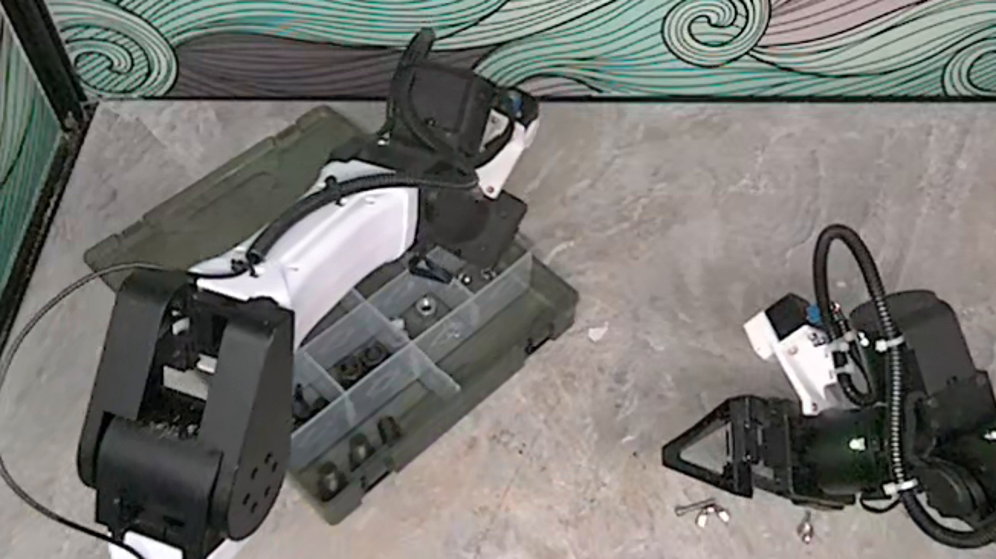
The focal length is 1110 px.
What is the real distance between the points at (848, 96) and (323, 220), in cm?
78.0
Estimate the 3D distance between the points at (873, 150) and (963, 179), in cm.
9.7
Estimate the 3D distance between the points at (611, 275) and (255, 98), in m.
0.466
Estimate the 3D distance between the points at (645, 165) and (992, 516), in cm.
61.1
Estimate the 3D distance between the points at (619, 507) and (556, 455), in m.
0.071
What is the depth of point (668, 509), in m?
0.933
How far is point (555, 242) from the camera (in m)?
1.119
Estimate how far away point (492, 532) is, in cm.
92.1
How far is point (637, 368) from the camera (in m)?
1.020
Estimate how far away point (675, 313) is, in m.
1.061
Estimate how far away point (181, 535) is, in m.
0.567
